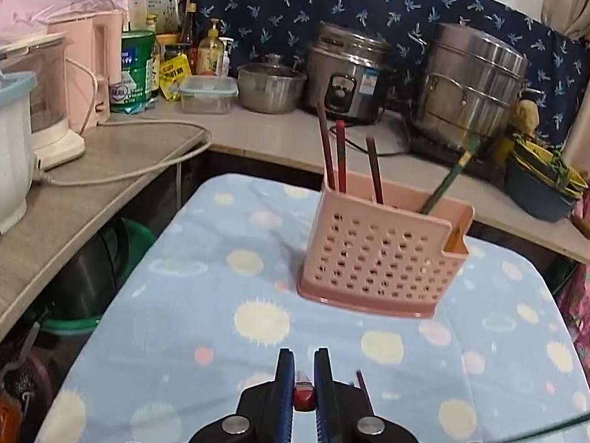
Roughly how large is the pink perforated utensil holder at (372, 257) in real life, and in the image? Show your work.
Real size ≈ 15.8 cm
Edge pixels: (371, 312), (404, 185)
Size in pixels = √((404 − 371)² + (312 − 185)²) = 131 px
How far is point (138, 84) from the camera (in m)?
0.668
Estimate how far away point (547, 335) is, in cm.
44.7
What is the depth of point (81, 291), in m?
0.532
